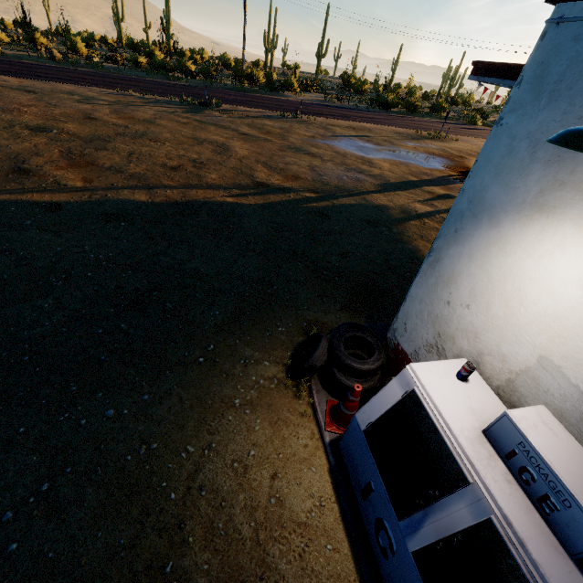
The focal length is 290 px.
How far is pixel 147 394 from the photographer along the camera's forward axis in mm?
3849

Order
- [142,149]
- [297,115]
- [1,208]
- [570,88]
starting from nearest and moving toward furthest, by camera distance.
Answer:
1. [570,88]
2. [1,208]
3. [142,149]
4. [297,115]

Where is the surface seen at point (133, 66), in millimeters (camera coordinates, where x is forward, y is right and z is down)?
(29321, -15798, -22609)

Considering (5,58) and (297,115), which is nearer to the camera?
(297,115)

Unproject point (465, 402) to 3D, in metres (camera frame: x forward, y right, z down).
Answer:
(2.35, 1.40, 0.89)

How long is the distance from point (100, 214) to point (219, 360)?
5621mm

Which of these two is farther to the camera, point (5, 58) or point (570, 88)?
point (5, 58)

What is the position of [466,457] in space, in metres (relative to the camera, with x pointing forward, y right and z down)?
(2.02, 1.21, 1.14)

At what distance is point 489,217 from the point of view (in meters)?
2.51

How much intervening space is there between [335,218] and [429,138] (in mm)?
19448

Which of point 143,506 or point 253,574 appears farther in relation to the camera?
point 143,506

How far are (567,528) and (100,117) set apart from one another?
1922 cm

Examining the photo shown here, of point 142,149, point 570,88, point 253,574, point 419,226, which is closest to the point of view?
point 570,88

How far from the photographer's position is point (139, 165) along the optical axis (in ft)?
33.3

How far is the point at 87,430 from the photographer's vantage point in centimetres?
340

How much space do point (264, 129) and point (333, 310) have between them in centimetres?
1552

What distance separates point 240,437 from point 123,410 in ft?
4.96

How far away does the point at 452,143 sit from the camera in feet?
74.8

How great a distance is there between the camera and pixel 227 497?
3.01 metres

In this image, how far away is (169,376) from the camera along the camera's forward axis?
4.11 m

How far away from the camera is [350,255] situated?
7.35 metres

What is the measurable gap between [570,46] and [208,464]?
4.65 metres

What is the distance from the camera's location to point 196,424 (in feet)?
11.7
